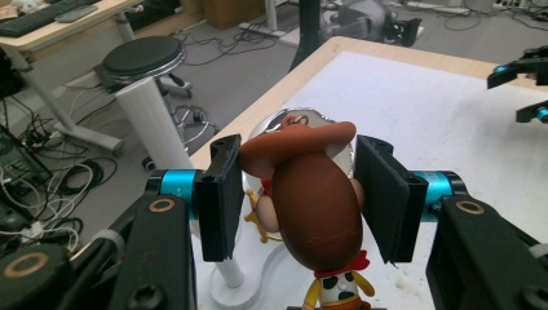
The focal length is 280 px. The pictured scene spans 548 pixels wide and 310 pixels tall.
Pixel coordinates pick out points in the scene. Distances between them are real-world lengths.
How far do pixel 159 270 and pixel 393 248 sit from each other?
65mm

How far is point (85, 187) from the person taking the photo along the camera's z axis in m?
1.283

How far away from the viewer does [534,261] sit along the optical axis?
54 mm

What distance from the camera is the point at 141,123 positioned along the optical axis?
0.477 ft

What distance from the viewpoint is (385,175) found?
3.38 inches

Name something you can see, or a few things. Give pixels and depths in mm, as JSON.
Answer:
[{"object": "hat", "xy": [300, 144], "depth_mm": 98}]

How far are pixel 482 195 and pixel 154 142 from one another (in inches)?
16.08

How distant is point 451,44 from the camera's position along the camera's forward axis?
190.6 cm

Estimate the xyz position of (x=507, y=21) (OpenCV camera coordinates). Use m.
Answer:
(1.737, -0.999, 2.078)

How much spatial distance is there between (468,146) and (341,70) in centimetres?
30.1

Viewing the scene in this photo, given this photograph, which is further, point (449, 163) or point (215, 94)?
point (215, 94)

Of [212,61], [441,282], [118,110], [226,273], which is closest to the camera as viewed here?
[441,282]

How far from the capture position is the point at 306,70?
0.669 metres

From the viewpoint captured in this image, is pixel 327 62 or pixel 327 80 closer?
pixel 327 80

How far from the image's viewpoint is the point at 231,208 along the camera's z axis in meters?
0.092

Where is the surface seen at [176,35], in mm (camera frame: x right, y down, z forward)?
(-863, -1056, 2463)

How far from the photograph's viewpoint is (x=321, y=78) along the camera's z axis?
60.8cm

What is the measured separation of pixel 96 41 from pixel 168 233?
1.898m
